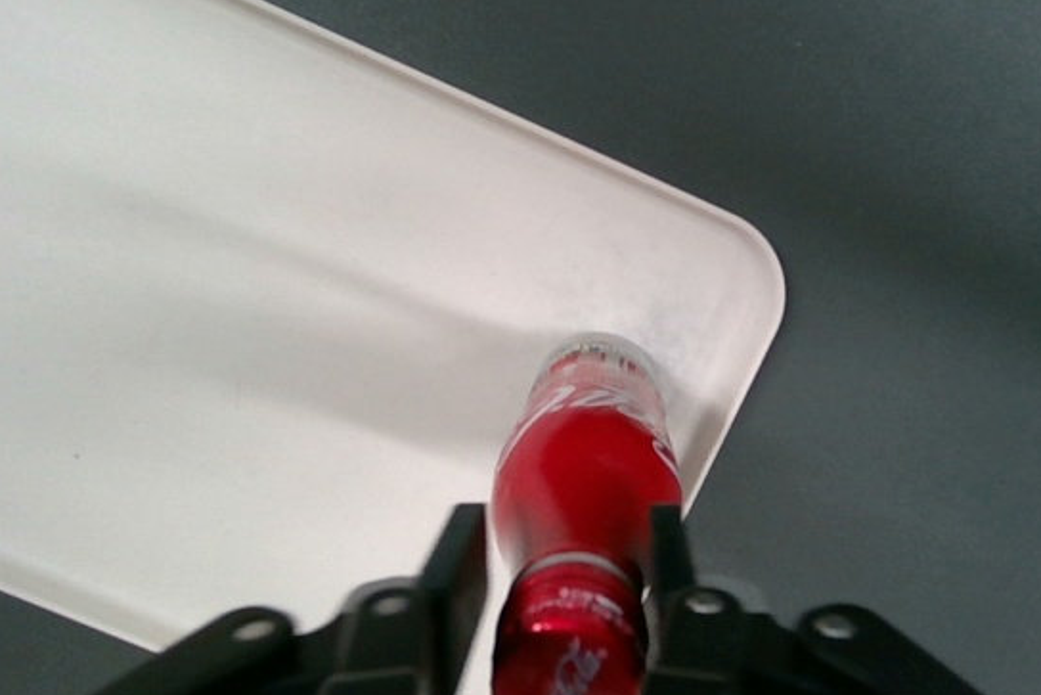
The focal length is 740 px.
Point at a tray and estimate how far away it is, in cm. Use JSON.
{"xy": [284, 270], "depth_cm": 30.0}
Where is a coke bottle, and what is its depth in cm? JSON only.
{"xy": [586, 462], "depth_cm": 17.7}
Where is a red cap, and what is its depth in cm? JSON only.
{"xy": [569, 634], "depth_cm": 12.5}
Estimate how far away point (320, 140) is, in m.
0.295
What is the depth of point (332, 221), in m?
0.298
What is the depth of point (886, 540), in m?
0.319
